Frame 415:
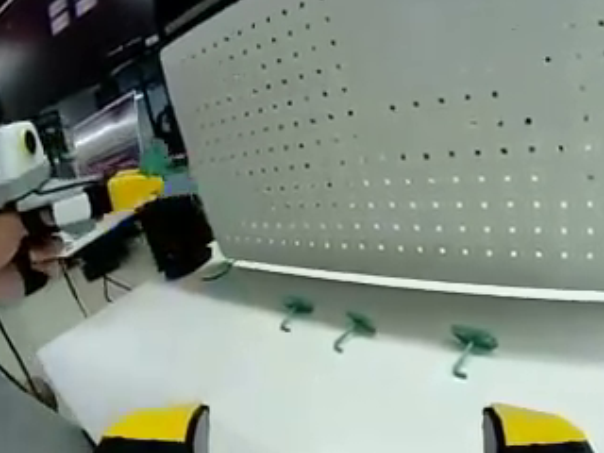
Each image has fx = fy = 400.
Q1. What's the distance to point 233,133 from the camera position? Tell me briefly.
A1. Around 20.8 in.

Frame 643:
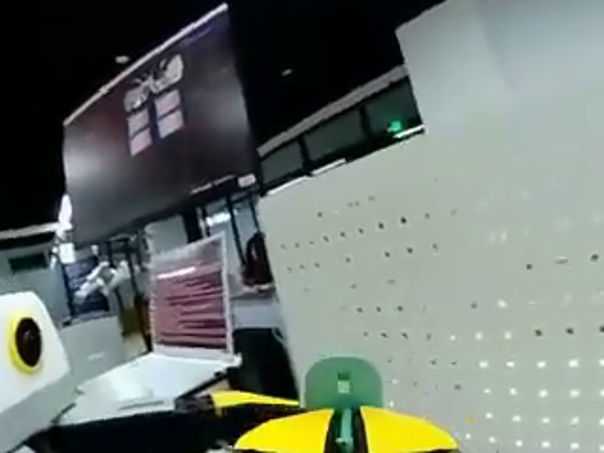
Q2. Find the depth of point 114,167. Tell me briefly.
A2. Somewhere near 31.7 in.

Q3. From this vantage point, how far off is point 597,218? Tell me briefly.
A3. It's about 8.1 in away.

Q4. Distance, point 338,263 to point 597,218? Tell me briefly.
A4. Just about 9.9 in.

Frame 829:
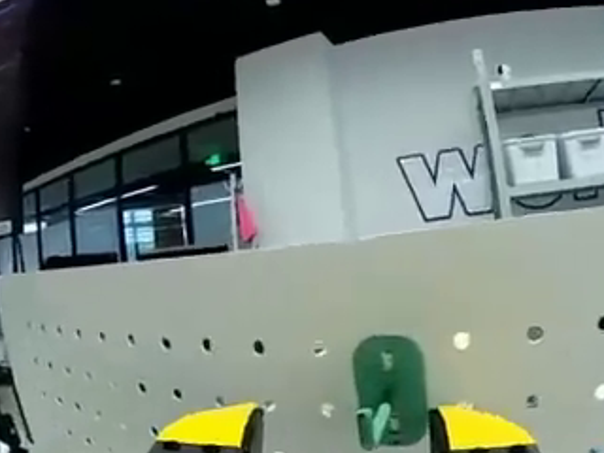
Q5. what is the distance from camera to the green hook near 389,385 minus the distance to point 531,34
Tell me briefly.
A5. Depth difference is -81.5 in.

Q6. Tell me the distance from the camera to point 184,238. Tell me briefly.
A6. That's 147.9 in.

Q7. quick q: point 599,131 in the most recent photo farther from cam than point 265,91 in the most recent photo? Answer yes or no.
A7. No

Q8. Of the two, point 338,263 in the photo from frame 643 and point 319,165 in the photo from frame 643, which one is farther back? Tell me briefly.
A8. I'd go with point 319,165 in the photo from frame 643.

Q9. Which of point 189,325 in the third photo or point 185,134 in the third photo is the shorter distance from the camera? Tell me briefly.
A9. The closer one is point 189,325 in the third photo.

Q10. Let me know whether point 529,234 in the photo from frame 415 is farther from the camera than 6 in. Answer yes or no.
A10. Yes

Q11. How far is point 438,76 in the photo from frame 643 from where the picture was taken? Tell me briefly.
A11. I'd estimate 104.9 in.

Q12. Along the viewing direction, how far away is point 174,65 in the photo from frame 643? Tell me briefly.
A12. 27.8 in.

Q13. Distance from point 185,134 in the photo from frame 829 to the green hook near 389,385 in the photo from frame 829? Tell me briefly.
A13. My estimate is 151.8 in.

